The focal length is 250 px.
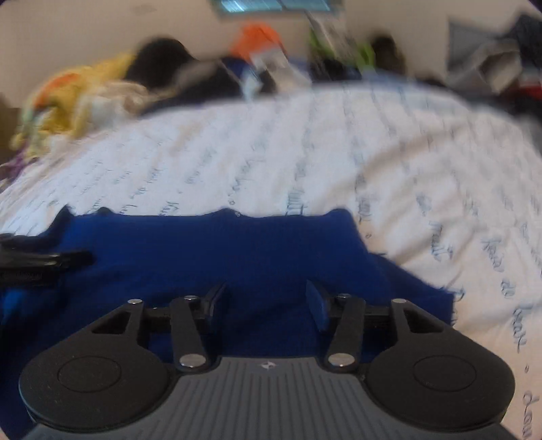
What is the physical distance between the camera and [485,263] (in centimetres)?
15.7

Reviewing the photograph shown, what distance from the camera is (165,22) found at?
4.709 feet

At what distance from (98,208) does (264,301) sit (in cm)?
28.9

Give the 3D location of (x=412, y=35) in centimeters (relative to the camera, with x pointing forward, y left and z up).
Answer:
(163.1, -140.9, 190.9)

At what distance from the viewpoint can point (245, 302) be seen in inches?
5.67

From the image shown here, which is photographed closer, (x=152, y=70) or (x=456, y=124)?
(x=456, y=124)

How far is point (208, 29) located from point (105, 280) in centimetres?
227.1

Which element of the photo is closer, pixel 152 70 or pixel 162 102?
pixel 162 102

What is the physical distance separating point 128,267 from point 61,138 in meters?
0.710

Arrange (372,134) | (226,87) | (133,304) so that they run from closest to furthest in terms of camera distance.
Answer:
(133,304) < (372,134) < (226,87)

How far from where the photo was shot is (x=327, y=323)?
90 millimetres

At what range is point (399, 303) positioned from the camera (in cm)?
8.6

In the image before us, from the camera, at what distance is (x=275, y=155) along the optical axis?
327 millimetres

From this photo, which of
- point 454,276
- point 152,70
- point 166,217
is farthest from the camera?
point 152,70

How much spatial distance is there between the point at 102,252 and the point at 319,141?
307 millimetres

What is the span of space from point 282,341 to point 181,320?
0.066 meters

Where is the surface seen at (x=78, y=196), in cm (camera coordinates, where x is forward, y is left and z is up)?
(33.4, 31.9, 5.5)

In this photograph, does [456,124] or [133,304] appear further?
[456,124]

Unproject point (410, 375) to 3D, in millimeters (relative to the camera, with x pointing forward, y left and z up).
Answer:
(47, -34, -35)

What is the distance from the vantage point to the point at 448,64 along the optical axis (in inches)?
52.50

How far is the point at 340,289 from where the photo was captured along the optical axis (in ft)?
0.459

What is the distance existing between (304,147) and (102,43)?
2251 mm

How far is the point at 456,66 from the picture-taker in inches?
47.63
